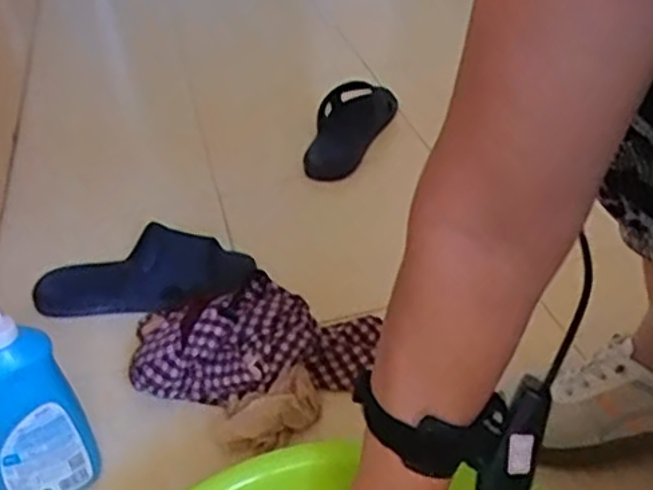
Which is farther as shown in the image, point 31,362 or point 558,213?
point 31,362

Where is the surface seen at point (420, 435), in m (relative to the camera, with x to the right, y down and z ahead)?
(0.051, 0.104, 0.432)

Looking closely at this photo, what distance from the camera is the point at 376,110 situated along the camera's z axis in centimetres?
114.8

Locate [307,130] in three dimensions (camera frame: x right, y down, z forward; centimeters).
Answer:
(-6.0, -35.4, 243.8)

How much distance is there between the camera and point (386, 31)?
230.4 centimetres

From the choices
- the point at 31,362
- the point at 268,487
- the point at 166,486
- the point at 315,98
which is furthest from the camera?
the point at 315,98

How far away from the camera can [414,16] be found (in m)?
2.342

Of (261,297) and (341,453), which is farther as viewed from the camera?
(261,297)

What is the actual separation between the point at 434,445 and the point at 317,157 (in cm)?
69.8

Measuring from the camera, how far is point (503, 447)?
17.72 inches

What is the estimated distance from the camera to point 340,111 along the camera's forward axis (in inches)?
45.64

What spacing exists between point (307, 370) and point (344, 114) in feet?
1.677

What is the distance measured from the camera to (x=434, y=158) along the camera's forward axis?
0.383m

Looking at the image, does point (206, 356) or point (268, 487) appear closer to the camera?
point (268, 487)

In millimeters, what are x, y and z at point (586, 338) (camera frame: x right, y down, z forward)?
(218, 78, 668)

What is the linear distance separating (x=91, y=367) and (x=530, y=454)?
0.514 meters

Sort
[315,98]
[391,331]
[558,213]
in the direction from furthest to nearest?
[315,98] → [391,331] → [558,213]

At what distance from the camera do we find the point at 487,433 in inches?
17.57

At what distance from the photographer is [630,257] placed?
1.997 feet

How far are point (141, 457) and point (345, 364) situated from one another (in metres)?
0.209

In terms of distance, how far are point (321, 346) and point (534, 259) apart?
412mm

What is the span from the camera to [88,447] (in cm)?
67.3

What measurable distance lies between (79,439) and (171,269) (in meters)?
0.240
